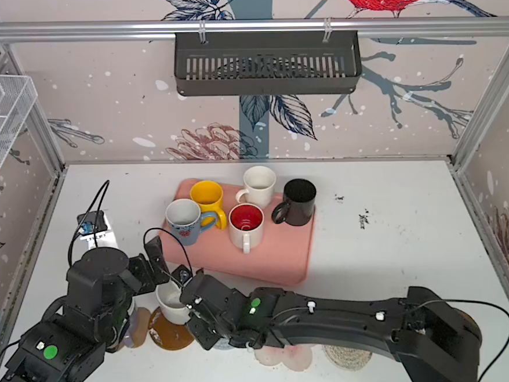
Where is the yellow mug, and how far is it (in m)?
(209, 194), 1.059 m
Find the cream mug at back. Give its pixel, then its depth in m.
(259, 181), 1.097 m
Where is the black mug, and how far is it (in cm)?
(297, 206), 104.3 cm
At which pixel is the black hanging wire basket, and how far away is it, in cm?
(207, 64), 96.3 cm
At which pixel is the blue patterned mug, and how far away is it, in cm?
(184, 234), 98.4 cm
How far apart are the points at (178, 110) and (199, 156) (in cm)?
16.8
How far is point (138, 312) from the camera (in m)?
0.913
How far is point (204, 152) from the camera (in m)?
1.261
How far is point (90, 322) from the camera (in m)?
0.499
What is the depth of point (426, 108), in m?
1.153
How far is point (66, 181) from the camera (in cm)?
119.5
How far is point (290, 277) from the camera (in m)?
0.971
